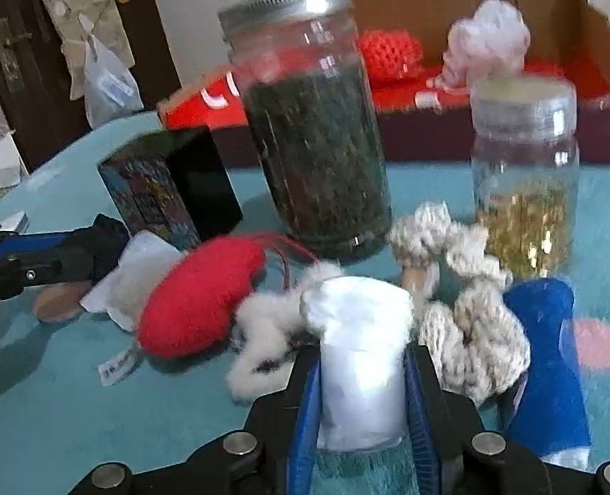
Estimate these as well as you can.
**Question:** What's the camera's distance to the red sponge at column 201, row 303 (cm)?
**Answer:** about 17.3 centimetres

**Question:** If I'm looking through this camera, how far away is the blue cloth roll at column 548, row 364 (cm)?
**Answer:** about 11.2 centimetres

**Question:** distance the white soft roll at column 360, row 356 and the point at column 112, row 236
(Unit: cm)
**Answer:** about 18.5 centimetres

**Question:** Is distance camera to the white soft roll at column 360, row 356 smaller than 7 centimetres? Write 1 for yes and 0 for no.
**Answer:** 0

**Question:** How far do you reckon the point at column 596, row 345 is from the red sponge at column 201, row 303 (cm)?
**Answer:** about 15.3 centimetres

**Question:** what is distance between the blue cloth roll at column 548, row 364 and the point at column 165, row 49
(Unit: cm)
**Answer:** about 190.6 centimetres

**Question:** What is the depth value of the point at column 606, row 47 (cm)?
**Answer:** about 24.5 centimetres

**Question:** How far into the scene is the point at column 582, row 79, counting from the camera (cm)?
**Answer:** about 31.6 centimetres

